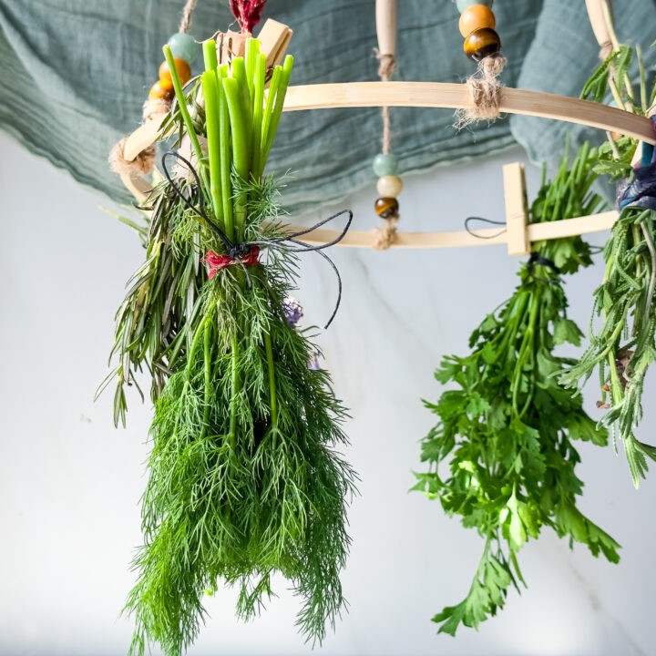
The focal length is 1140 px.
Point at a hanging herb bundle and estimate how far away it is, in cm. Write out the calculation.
Pixel: (516, 415)
Edge pixels: (476, 623), (567, 157)
Size in pixels = √((567 - 476)² + (623 - 157)²) = 475 px
True size ≈ 34.8 cm
Distance from the camera = focal length · true size / size in pixels = 1140 · 34.8 / 475 = 83.5 cm
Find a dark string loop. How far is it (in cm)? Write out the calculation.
Pixel: (271, 243)
Edge pixels: (165, 174), (338, 271)
Size in pixels = √((338 - 165)² + (271 - 174)²) = 198 px
True size ≈ 10.3 cm
Distance from the camera = focal length · true size / size in pixels = 1140 · 10.3 / 198 = 59.3 cm
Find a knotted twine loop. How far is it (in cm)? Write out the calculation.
Pixel: (483, 93)
Edge pixels: (466, 127), (498, 55)
Size in pixels = √((498 - 466)² + (127 - 55)²) = 79 px
True size ≈ 4.2 cm
Distance from the camera = focal length · true size / size in pixels = 1140 · 4.2 / 79 = 60.6 cm
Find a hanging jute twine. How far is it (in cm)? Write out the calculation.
Pixel: (386, 141)
Edge pixels: (384, 249), (386, 56)
Size in pixels = √((386 - 384)² + (249 - 56)²) = 193 px
True size ≈ 13.8 cm
Distance from the camera = focal length · true size / size in pixels = 1140 · 13.8 / 193 = 81.5 cm
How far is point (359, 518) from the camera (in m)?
1.032
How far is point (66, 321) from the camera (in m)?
1.018
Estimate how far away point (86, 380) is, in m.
1.016
